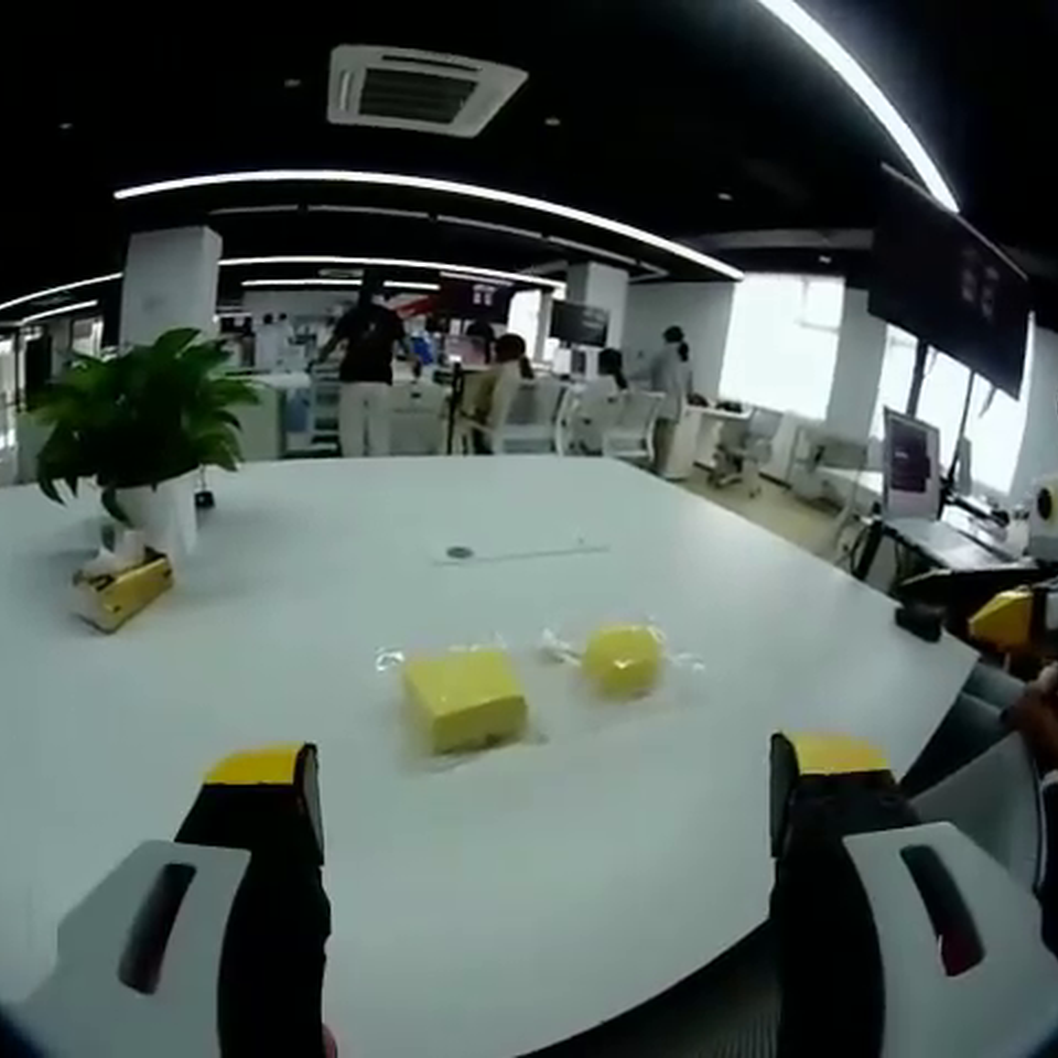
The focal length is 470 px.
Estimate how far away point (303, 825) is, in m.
0.066
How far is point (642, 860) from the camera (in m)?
0.261
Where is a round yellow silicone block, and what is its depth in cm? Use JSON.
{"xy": [618, 660], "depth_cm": 43.3}
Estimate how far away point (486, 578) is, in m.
0.628
